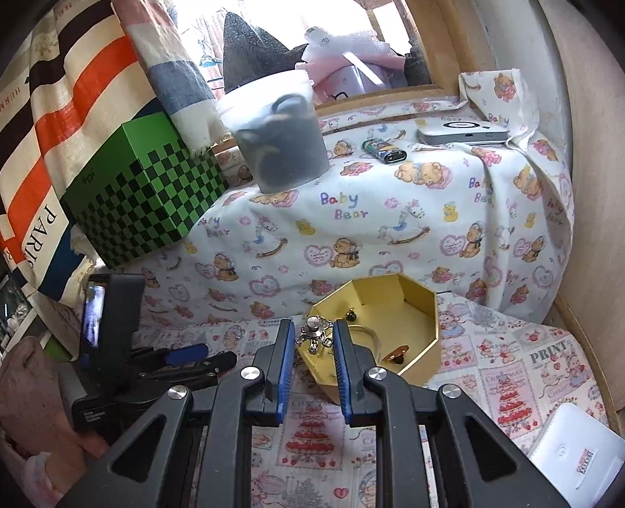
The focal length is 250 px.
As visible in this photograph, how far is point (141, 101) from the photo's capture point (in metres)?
0.234

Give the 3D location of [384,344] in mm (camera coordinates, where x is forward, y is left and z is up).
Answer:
(209, -68, -84)

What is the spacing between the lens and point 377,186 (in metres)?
0.188

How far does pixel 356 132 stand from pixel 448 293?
8.50 inches

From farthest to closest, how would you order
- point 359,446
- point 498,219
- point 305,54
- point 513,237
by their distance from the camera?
point 305,54 → point 513,237 → point 498,219 → point 359,446

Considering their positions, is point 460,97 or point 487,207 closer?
point 487,207

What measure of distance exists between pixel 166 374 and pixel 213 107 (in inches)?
10.68

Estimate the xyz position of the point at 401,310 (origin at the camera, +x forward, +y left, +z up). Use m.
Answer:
(0.235, -0.092, -0.058)

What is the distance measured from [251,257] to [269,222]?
0.049 meters

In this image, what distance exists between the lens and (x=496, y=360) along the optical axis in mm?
163

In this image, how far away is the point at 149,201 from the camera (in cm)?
19.3

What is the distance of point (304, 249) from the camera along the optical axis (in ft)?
0.785

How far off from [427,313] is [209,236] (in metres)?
0.232

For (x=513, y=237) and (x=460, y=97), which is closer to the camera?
(x=513, y=237)

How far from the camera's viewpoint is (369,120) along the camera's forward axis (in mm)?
258

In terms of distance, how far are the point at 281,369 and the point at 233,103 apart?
0.203 meters

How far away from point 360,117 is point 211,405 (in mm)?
304

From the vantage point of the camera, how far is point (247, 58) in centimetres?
44.2

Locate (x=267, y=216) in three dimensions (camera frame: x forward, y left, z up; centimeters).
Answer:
(22.0, 4.2, 3.4)

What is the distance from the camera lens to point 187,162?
0.238m

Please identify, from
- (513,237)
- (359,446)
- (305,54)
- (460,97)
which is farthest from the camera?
(305,54)

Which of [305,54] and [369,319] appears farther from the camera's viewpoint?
[305,54]

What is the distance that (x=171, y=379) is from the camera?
0.470 ft
